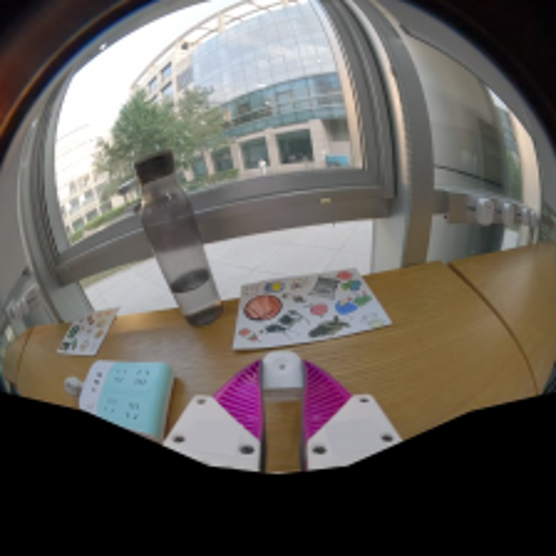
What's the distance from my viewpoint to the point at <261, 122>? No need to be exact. 34 centimetres
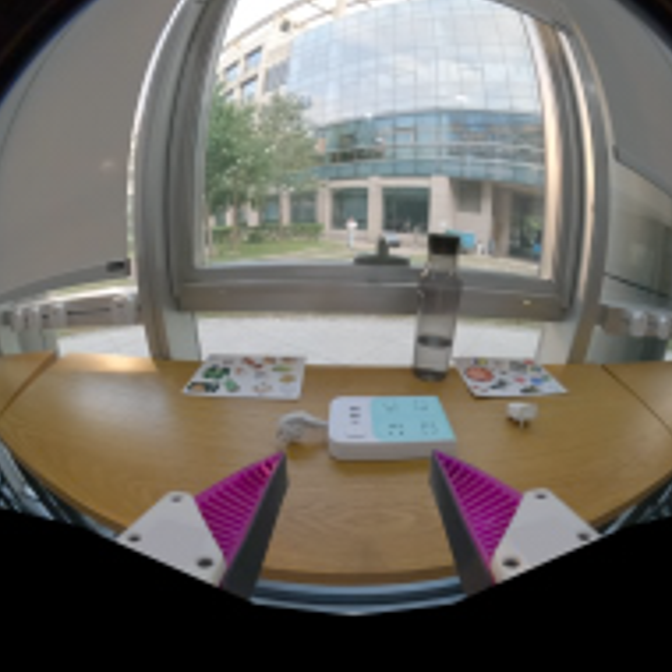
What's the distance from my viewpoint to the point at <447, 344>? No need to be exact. 50 centimetres
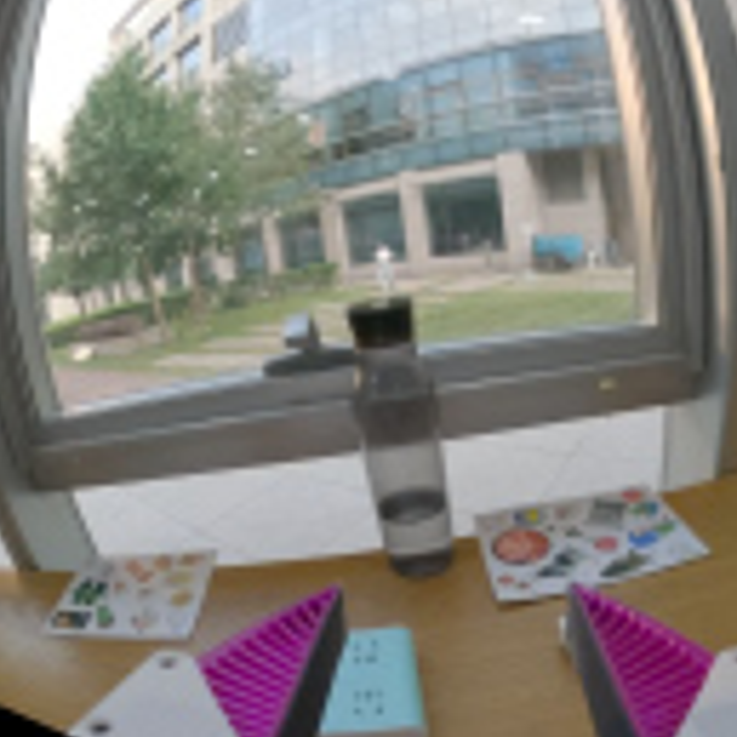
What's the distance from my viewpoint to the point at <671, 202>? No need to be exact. 48 centimetres
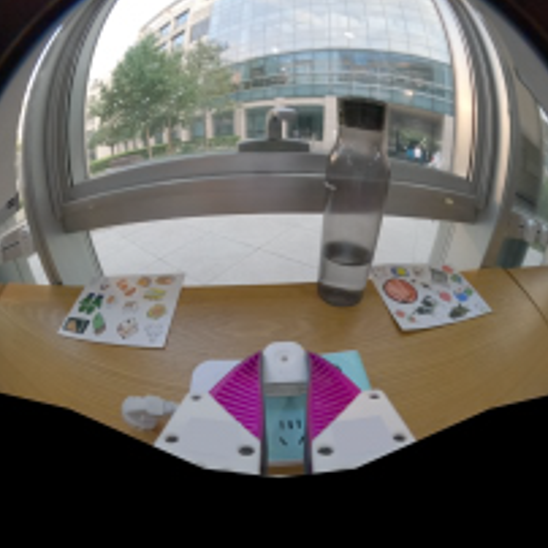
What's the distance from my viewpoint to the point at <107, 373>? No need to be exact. 21 centimetres
